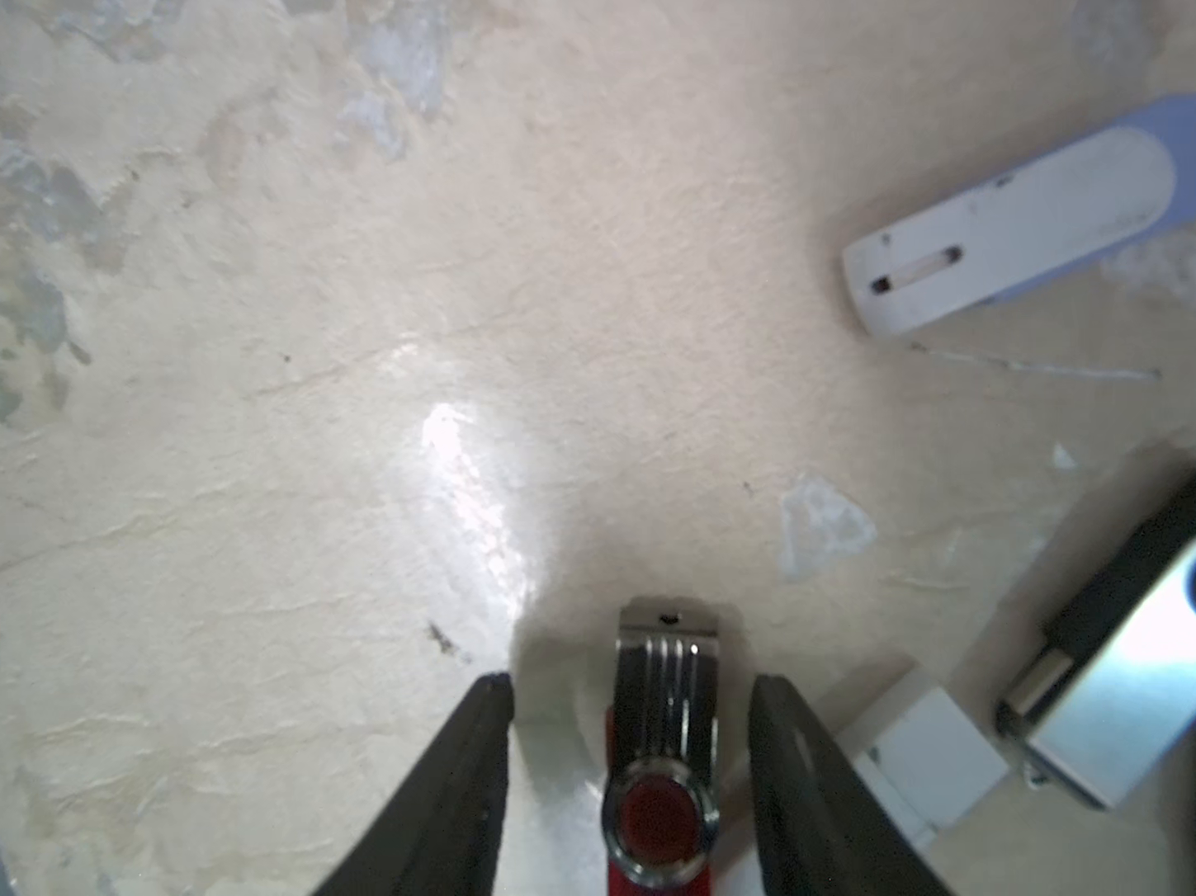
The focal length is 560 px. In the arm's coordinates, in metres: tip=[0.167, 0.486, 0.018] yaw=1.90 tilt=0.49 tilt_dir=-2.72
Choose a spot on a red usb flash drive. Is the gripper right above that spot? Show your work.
Red usb flash drive: at (668, 753)
Spot straight below the gripper: (634, 713)
Gap right in the image: about 0.006 m
Gap up in the image: about -0.003 m
Image right, in the arm's axes = (cos(yaw), sin(yaw)) = (cos(1.90), sin(1.90)) = (-0.323, 0.946)
Image up, in the arm's axes = (-sin(yaw), cos(yaw)) = (-0.946, -0.323)
Move = gap right * image right + gap up * image up = 0.006 * (-0.323, 0.946) + (-0.003) * (-0.946, -0.323) = (0.001, 0.007) m
New position = tip + move = (0.167, 0.486) + (0.001, 0.007) = (0.168, 0.493) m
Distance to move = sqrt(0.001^2 + 0.007^2) = 0.007 m
Lined up (within 0.02 m)? 0.007 < 0.02, so yes
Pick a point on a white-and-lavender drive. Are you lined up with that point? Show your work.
White-and-lavender drive: at (1049, 214)
Spot straight below the gripper: (634, 713)
Gap right in the image: about 0.065 m
Gap up in the image: about 0.078 m
Image right, in the arm's axes = (cos(yaw), sin(yaw)) = (cos(1.90), sin(1.90)) = (-0.323, 0.946)
Image up, in the arm's axes = (-sin(yaw), cos(yaw)) = (-0.946, -0.323)
Move = gap right * image right + gap up * image up = 0.065 * (-0.323, 0.946) + 0.078 * (-0.946, -0.323) = (-0.095, 0.036) m
New position = tip + move = (0.167, 0.486) + (-0.095, 0.036) = (0.072, 0.522) m
Distance to move = sqrt((-0.095)^2 + 0.036^2) = 0.102 m
Lined up (within 0.02 m)? 0.102 >= 0.02, so no
